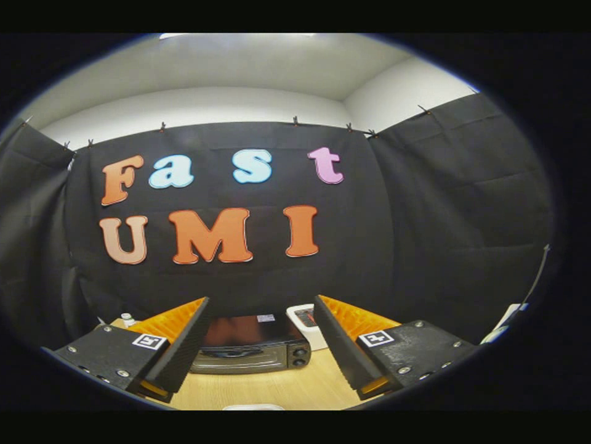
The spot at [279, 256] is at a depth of 93.9 cm.
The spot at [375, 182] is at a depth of 112.2 cm.
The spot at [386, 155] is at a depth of 111.6 cm.
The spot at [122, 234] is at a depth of 72.3 cm.
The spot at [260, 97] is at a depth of 162.5 cm.
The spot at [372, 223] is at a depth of 109.4 cm.
